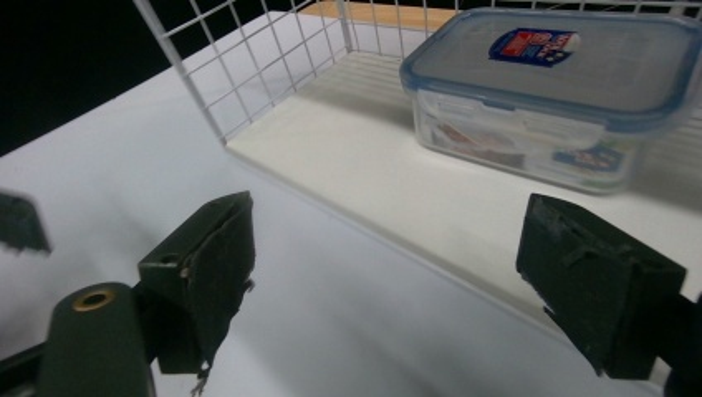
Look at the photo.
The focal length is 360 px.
Depth of the surface at (659, 33) from the viewer (centimetres)?

16.7 cm

Where in the image can you see the lidded plastic container?

(553, 91)

